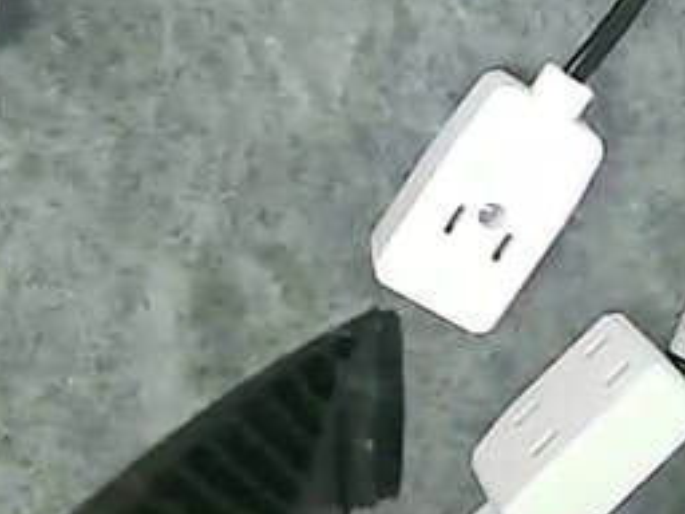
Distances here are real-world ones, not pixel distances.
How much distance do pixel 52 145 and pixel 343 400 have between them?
151 millimetres

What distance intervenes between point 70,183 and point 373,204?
0.06 metres

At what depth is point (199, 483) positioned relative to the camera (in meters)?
0.11

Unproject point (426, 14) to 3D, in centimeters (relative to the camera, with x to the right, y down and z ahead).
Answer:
(1.7, -5.1, 25.1)

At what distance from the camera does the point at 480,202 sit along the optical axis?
0.24 metres

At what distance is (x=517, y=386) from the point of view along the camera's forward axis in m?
0.28

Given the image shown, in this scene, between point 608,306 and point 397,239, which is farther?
point 608,306

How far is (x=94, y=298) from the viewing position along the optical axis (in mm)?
263

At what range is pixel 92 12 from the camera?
0.25 meters

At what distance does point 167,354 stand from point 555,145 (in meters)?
0.09

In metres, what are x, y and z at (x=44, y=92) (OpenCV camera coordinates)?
(-0.059, -0.033, 0.249)

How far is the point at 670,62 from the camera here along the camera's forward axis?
0.26 m

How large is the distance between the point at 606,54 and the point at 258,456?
0.557 feet

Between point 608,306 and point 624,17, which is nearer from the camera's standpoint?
point 624,17

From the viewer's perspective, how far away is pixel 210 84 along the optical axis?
251 mm

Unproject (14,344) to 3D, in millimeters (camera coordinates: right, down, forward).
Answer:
(-67, 17, 264)

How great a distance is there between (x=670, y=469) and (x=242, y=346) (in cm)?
10.6

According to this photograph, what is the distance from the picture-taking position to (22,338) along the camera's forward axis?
0.866ft

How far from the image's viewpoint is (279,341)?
0.27m

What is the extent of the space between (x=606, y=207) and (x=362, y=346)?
15.7 centimetres
